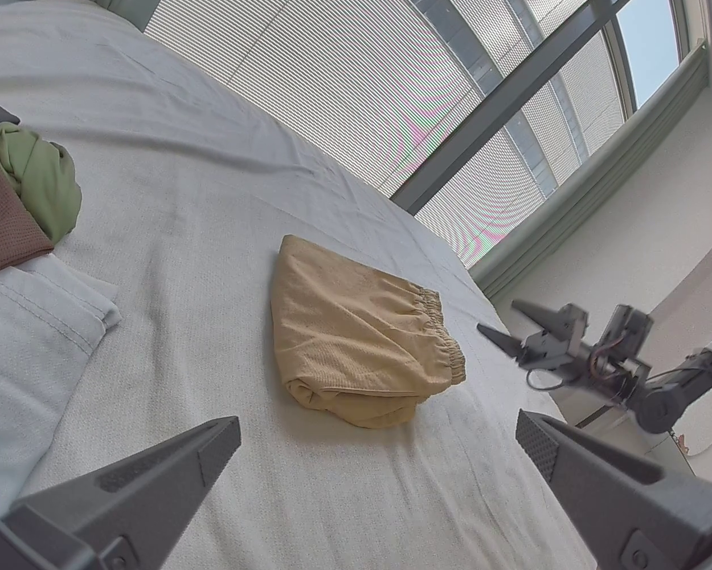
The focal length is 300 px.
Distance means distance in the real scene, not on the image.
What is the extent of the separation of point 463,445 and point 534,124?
1.620 m

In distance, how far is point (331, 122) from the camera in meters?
1.130

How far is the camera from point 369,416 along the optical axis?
0.296 meters

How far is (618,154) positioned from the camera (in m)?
1.350

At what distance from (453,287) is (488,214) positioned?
905mm

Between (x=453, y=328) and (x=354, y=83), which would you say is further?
(x=354, y=83)

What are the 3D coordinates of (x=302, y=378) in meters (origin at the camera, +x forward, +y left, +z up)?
(0.245, 0.046, -0.079)

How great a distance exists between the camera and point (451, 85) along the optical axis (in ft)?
3.754

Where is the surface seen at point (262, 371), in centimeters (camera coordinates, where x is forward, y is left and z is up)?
(26.6, 8.7, -8.0)

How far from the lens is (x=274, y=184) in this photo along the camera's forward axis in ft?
1.784

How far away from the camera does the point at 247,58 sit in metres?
0.857

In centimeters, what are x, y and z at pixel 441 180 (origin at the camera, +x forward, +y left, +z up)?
(138.3, -42.3, 51.8)

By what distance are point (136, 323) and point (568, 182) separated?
2090 mm

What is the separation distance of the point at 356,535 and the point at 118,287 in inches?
11.20

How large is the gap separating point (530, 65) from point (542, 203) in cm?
88.7

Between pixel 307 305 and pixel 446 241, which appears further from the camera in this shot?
pixel 446 241

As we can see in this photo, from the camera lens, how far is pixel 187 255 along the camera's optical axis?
289 millimetres

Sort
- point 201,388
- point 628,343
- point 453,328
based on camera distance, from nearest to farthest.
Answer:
1. point 201,388
2. point 628,343
3. point 453,328

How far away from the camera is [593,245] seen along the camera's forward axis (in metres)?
1.651

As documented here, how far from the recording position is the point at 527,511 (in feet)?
1.185

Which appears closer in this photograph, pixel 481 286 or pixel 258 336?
pixel 258 336

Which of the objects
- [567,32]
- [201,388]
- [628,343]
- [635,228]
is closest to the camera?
[201,388]

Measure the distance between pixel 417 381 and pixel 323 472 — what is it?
0.141 meters
